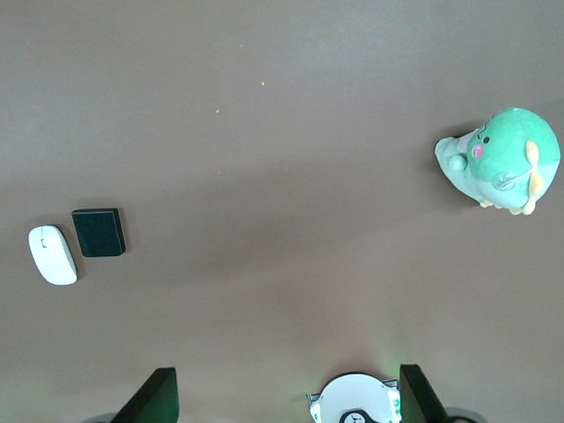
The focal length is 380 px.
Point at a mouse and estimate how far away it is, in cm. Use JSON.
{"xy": [51, 254], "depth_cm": 65.4}
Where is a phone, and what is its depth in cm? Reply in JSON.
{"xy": [99, 232], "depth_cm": 64.3}
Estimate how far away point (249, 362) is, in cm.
75.1
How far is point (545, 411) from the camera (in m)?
0.79
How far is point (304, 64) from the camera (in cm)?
56.7
